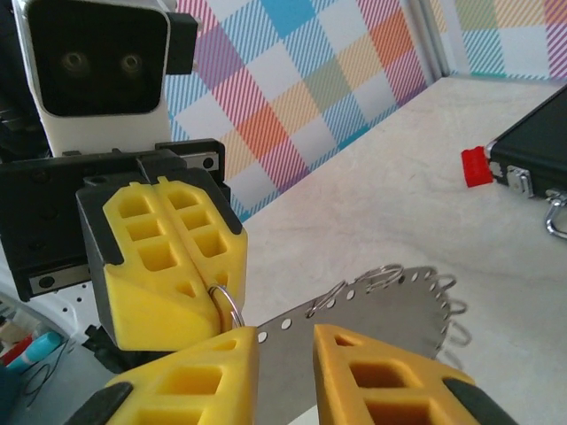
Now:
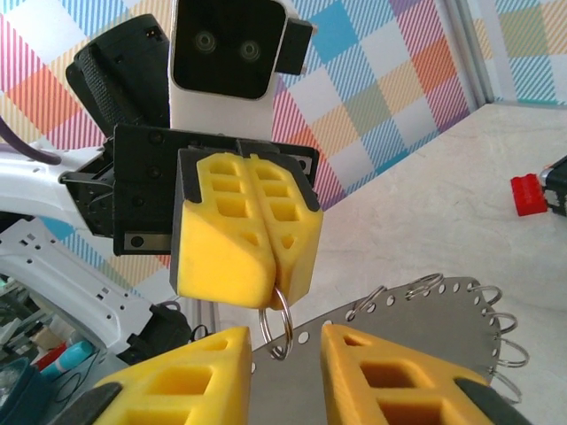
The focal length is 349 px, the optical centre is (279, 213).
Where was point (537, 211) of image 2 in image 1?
[484, 182]
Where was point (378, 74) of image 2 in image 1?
[337, 49]
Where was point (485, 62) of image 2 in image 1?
[440, 35]
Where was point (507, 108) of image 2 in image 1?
[460, 81]
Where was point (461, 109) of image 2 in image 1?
[418, 82]
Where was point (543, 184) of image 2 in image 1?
[488, 156]
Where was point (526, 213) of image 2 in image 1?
[474, 184]
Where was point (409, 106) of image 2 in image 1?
[369, 81]
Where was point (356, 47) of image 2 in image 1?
[313, 21]
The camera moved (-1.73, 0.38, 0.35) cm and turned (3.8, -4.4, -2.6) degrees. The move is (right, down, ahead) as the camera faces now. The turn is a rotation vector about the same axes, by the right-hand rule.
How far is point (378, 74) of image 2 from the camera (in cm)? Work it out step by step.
In image 1: (337, 49)
Lens distortion: small
With the camera's turn undone = (337, 49) rotated by (-3.8, 4.4, 2.6) degrees = (370, 77)
Parallax in x = 370 − 378 = -8 px, too small to triangulate
Depth by eye ≈ 73.2 cm
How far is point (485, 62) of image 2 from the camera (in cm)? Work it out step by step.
In image 1: (440, 35)
Lens distortion: small
With the camera's turn undone = (440, 35) rotated by (-3.8, 4.4, 2.6) degrees = (476, 65)
Parallax in x = 476 − 485 = -9 px, too small to triangulate
Depth by eye ≈ 73.7 cm
